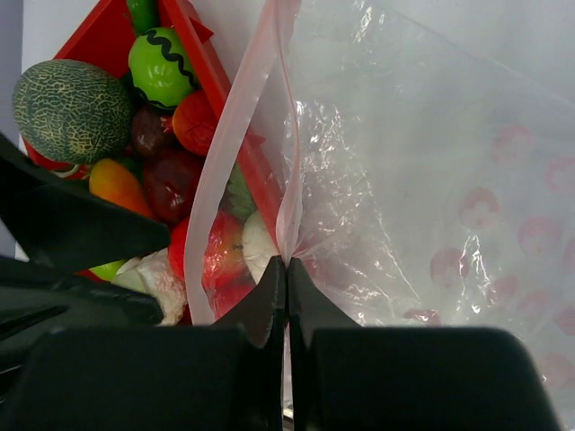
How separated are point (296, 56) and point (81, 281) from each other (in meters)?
0.315

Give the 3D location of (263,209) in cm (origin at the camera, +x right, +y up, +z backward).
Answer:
(-2.4, 0.8, -30.7)

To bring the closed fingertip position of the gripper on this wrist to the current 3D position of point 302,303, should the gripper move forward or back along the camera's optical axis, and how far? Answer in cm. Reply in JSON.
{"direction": "back", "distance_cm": 5.5}

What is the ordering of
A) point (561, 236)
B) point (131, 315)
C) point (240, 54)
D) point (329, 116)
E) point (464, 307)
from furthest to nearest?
point (240, 54) > point (329, 116) > point (464, 307) > point (561, 236) > point (131, 315)

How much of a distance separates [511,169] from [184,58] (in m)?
0.318

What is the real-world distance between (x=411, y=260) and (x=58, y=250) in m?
0.275

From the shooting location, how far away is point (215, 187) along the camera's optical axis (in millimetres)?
239

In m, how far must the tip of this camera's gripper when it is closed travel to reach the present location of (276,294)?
0.048

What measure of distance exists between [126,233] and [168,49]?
228mm

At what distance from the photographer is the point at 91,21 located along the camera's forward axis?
386 mm

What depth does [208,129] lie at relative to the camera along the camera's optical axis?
1.135ft

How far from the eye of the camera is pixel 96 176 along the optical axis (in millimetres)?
373

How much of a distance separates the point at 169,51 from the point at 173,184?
130 millimetres

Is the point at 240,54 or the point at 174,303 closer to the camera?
the point at 174,303

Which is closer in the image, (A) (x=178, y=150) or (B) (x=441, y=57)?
(B) (x=441, y=57)

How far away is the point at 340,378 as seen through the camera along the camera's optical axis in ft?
0.103

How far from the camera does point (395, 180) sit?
0.328 metres

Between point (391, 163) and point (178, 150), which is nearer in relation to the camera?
point (391, 163)

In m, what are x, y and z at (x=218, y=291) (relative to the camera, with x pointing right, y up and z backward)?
(-0.071, -0.070, -0.343)

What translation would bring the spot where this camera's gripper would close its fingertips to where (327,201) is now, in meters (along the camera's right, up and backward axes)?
(0.038, 0.037, -0.201)

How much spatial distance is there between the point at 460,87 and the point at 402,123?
55mm

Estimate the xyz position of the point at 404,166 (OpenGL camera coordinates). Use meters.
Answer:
(0.105, 0.049, -0.324)

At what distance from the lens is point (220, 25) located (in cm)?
40.6

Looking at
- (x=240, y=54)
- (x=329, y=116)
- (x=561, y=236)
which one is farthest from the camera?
(x=240, y=54)

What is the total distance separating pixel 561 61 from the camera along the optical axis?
0.270 metres

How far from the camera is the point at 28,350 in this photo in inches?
5.31

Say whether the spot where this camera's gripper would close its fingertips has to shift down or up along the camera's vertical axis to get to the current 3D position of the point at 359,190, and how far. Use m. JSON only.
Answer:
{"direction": "up", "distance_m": 0.047}
